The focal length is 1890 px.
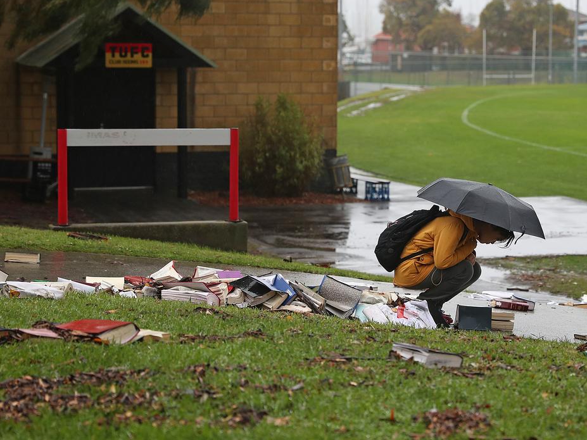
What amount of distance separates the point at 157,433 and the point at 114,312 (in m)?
5.42

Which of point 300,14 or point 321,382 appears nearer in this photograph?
point 321,382

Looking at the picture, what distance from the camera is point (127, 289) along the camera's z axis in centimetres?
1786

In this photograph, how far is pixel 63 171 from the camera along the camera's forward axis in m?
25.0

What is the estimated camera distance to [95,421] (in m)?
9.03

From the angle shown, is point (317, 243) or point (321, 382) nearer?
point (321, 382)

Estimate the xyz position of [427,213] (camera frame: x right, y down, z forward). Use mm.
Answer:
(1120, -53, 15828)

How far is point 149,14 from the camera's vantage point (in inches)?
1294

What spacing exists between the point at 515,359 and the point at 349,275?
1092cm

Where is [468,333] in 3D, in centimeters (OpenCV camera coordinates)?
(136, 88, 1465)

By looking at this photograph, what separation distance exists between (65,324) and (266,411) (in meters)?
3.46

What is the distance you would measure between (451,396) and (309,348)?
6.93ft

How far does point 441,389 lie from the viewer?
1044 cm

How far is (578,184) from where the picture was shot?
173ft

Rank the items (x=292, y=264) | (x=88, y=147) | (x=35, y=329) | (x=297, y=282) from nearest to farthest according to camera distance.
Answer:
(x=35, y=329)
(x=297, y=282)
(x=292, y=264)
(x=88, y=147)

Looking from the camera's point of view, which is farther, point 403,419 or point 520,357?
point 520,357

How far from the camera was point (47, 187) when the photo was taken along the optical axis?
1417 inches

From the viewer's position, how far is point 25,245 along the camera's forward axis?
905 inches

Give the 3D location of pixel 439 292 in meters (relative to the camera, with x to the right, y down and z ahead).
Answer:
(1.22, 0.61, 15.86)

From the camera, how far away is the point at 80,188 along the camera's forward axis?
130 feet

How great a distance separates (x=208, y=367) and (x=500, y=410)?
1.84 meters

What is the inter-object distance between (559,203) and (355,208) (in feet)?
18.5

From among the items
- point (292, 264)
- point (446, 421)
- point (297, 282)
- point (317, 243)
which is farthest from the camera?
point (317, 243)
